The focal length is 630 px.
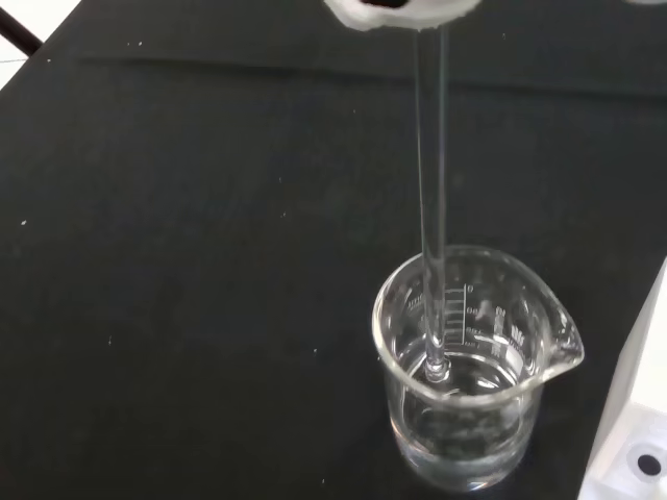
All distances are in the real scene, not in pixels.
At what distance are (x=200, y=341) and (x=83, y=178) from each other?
17.1 cm

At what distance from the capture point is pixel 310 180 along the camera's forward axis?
421 mm

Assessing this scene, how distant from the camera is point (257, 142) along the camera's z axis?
1.478 ft

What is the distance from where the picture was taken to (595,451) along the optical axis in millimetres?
277

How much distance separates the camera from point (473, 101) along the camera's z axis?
17.64 inches

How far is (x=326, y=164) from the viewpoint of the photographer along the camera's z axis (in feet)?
1.406

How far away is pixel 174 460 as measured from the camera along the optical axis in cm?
31.5

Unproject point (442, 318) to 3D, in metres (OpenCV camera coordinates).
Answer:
(0.047, 0.030, 0.283)

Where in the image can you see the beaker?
(469, 365)

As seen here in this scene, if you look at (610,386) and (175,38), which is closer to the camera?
(610,386)

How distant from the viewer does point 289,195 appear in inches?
16.36

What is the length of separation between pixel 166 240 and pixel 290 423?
0.501ft

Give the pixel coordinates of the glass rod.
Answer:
(433, 199)

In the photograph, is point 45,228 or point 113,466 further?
point 45,228

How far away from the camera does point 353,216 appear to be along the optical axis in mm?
397

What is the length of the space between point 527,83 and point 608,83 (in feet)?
0.173

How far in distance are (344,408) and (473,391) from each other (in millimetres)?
64

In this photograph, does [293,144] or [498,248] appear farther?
[293,144]

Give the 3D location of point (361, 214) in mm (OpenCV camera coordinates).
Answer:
(15, -23, 398)
